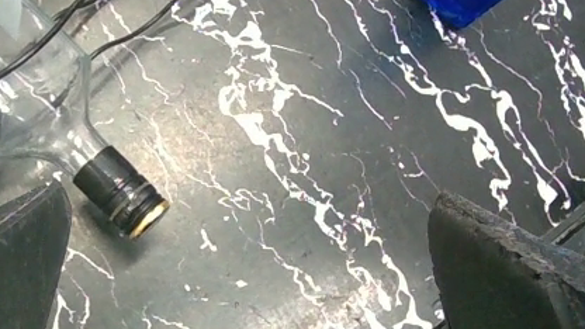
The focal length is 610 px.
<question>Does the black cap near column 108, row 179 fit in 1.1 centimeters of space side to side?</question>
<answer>no</answer>
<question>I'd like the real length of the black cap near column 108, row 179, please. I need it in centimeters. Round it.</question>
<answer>5 centimeters</answer>
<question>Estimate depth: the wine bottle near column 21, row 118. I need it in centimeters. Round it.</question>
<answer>32 centimeters</answer>
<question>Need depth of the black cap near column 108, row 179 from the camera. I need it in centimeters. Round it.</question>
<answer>32 centimeters</answer>
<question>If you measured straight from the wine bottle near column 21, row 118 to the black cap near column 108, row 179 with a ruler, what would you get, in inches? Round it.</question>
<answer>2 inches</answer>
